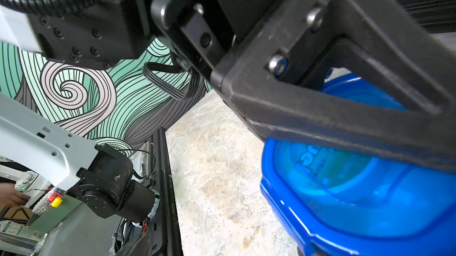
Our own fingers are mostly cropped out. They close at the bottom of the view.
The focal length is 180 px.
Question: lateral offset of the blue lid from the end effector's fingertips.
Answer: 0.058 m to the right, approximately.

